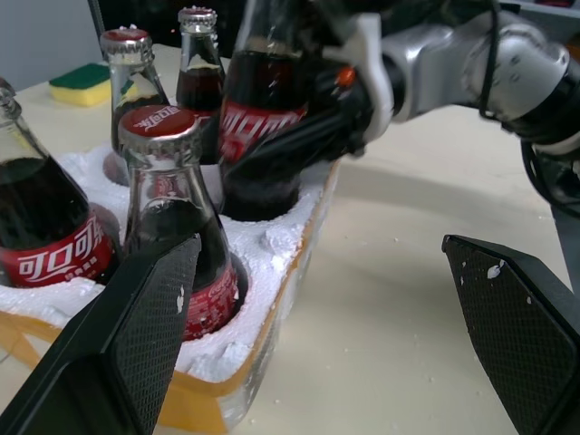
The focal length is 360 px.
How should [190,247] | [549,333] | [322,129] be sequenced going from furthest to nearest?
1. [322,129]
2. [190,247]
3. [549,333]

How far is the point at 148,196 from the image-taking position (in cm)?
13.3

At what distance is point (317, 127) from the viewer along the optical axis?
20.6 centimetres

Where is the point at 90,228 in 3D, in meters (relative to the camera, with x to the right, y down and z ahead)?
(-0.099, 0.004, 0.176)

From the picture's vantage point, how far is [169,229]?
0.457 ft

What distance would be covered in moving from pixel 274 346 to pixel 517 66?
0.831ft

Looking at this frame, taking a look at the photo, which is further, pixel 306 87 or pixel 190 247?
pixel 306 87

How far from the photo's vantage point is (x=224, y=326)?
16.6 centimetres

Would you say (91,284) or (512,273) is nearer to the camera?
(512,273)

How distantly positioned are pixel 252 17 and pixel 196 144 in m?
0.106

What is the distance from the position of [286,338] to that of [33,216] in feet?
0.585

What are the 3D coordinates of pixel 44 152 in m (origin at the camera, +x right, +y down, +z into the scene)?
(-0.113, -0.031, 0.163)

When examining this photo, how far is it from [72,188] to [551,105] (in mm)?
304

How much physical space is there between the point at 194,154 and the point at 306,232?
4.28 inches

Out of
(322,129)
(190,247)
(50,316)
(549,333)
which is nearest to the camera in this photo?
(549,333)

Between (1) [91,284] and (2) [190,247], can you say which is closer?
(2) [190,247]

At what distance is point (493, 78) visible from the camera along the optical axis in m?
0.236

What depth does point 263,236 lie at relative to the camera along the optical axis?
21.0 cm

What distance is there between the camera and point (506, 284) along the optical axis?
74mm

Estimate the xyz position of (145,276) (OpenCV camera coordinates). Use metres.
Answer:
(-0.028, 0.011, 0.069)

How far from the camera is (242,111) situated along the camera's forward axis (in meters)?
0.205

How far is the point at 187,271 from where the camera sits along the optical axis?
0.092 meters

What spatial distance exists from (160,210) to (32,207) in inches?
2.53
